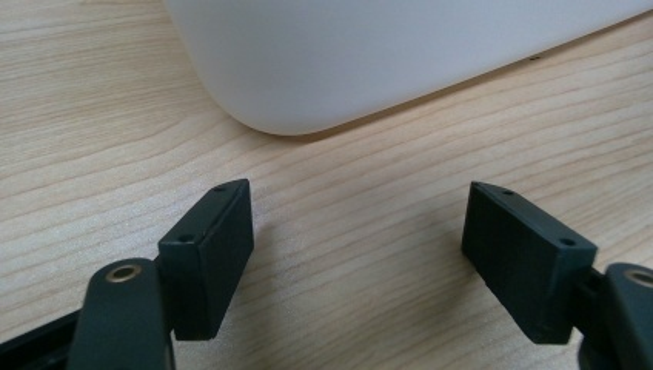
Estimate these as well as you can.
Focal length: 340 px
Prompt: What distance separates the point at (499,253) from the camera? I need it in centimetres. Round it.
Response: around 7 centimetres

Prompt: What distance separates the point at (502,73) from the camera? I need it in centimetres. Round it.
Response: around 15 centimetres

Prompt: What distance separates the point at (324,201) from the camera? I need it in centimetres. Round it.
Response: around 12 centimetres

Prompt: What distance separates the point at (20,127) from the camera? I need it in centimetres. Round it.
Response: around 13 centimetres

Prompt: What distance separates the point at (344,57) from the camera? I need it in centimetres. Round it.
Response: around 9 centimetres

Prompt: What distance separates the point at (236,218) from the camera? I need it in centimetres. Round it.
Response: around 8 centimetres

